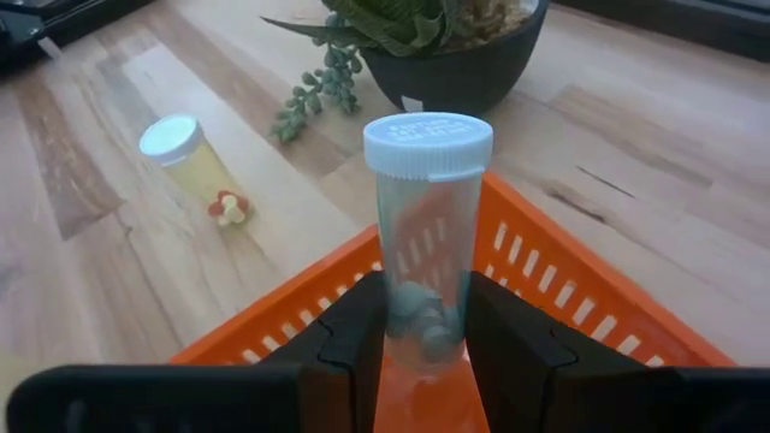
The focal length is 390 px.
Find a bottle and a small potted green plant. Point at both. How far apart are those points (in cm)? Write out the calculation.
Bottle: pixel (426, 148), depth ≈ 7.2 cm
Small potted green plant: pixel (445, 48), depth ≈ 17.4 cm
Difference in the image plane ≈ 6.6 cm
Depth difference = 17.4 − 7.2 = 10.2 cm
Total distance = √(difference in the image plane² + depth difference²) = √(6.6² + 10.2²) = 12.1 cm
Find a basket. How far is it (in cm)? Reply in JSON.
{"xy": [531, 256], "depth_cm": 12.9}
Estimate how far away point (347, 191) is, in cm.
21.5
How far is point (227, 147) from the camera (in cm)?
25.7
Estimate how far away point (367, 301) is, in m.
0.084
